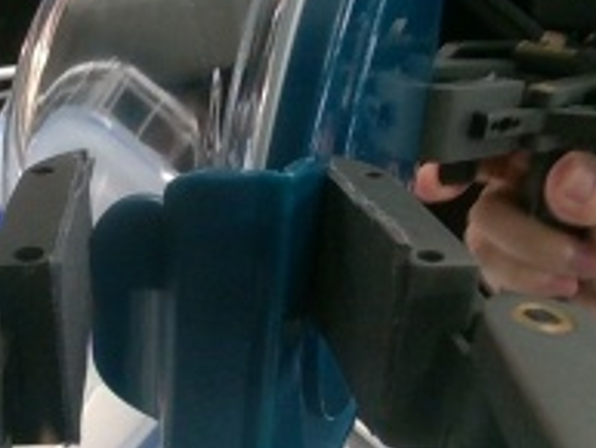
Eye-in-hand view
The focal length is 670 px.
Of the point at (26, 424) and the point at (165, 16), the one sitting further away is the point at (165, 16).
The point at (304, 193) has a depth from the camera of 4.1 inches.
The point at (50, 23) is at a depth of 6.1 inches.
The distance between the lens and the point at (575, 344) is 3.1 inches.
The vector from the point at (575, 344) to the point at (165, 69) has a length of 3.5 inches.
